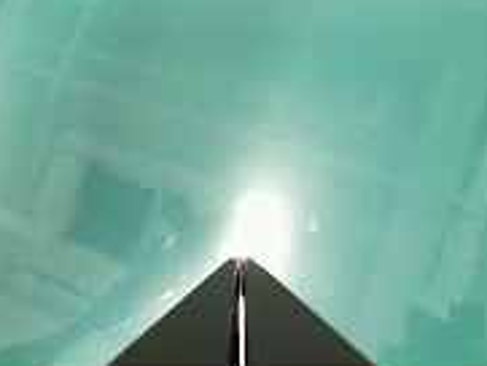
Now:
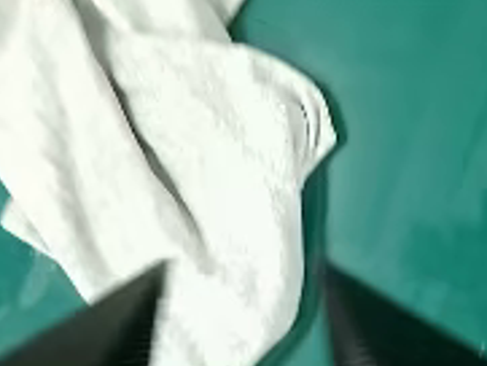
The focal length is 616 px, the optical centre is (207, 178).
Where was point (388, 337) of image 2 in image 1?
on the gripper
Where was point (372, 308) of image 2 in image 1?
on the gripper
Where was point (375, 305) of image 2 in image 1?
on the gripper
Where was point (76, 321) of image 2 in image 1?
on the gripper
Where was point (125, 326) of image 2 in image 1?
on the gripper
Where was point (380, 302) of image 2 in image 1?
on the gripper
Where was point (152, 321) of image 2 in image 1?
on the gripper
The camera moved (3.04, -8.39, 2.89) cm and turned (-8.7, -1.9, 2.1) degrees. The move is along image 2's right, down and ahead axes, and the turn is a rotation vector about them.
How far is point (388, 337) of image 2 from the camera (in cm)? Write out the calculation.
In image 1: it moves with the camera, so can't triangulate
Depth by eye ~ 11.5 cm
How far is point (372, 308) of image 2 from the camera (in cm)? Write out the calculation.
In image 1: it moves with the camera, so can't triangulate
Depth by eye ~ 12.9 cm
